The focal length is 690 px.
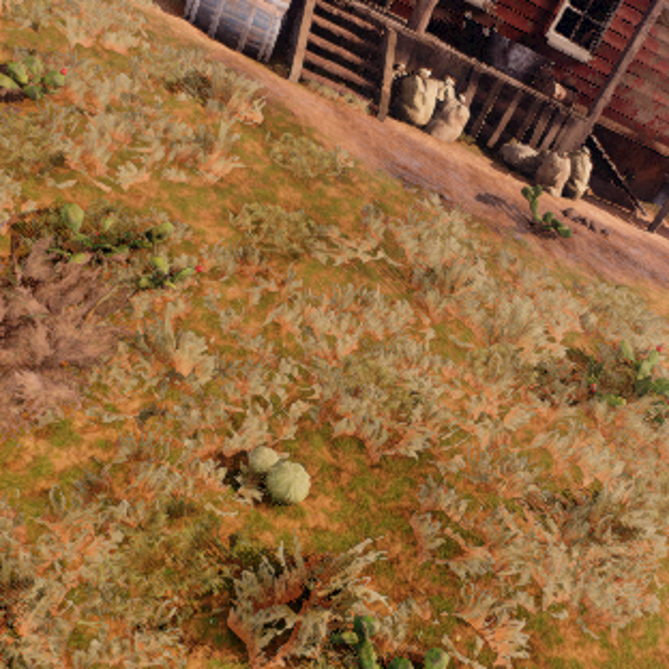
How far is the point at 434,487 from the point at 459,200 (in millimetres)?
4051

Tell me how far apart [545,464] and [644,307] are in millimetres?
3456

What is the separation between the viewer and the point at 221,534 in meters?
3.40

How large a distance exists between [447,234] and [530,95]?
5628 millimetres

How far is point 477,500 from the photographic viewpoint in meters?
4.06

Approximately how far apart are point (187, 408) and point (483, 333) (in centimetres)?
243

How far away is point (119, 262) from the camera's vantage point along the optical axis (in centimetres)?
464

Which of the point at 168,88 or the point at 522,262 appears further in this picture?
the point at 522,262

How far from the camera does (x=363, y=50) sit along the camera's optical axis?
32.3 feet

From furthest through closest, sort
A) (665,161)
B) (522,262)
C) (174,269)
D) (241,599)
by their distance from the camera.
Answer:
(665,161)
(522,262)
(174,269)
(241,599)

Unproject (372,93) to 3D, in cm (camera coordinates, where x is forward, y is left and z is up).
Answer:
(913, -52, 313)

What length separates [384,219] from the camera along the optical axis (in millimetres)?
6077

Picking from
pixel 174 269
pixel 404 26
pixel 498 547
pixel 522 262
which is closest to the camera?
pixel 498 547

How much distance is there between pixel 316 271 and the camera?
5.21 metres

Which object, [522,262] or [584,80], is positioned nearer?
[522,262]

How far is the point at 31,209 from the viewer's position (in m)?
4.63

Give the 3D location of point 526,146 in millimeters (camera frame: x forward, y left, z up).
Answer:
(10372, -2917, 2799)

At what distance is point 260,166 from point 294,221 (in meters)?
0.81

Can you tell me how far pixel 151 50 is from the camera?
6600mm

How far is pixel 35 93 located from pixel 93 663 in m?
4.13

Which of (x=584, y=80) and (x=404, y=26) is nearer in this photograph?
(x=404, y=26)

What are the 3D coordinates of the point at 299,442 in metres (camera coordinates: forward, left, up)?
(4.00, 0.20, -0.64)

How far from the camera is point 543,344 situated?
502 centimetres
